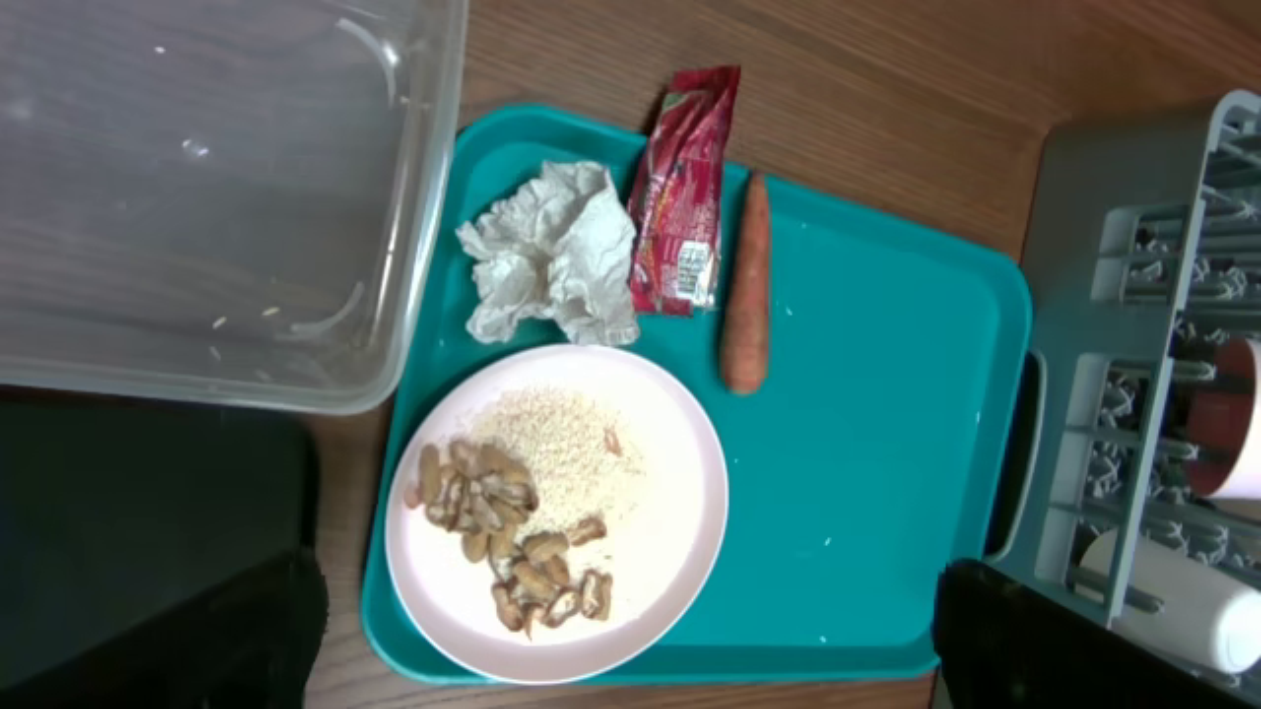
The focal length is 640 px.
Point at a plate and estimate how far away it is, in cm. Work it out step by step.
Pixel: (584, 648)
Edge pixels: (430, 640), (683, 387)
Size in the image = √((683 - 430)² + (640 - 387)²) = 358 px
Actual size ≈ 18.6 cm
Distance from the camera = focal length × actual size / size in the image = 640 × 18.6 / 358 = 33.3 cm
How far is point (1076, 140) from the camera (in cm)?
44.7
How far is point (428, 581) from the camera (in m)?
0.332
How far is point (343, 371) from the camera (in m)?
0.309
